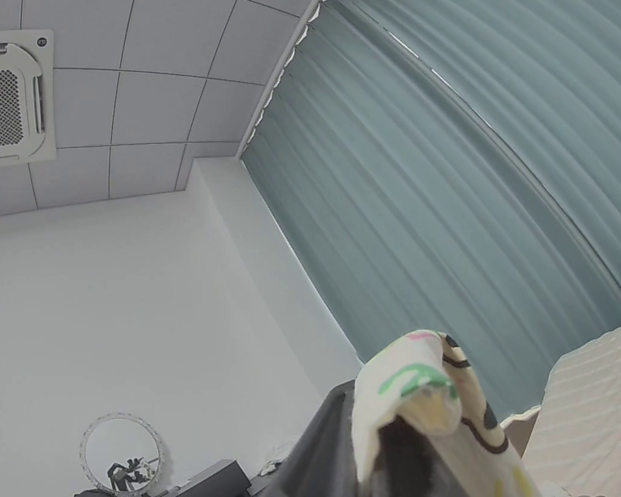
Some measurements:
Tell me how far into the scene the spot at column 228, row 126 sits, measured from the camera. About 248.7 cm
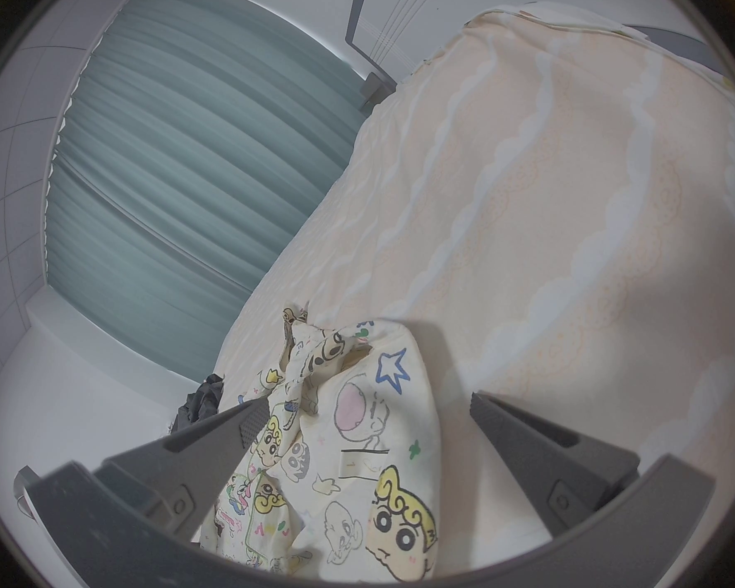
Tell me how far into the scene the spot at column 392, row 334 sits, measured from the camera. About 12.8 cm
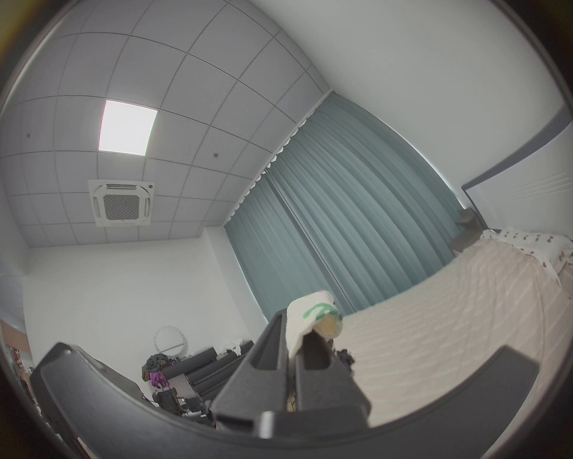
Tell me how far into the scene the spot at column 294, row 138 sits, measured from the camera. About 220.5 cm
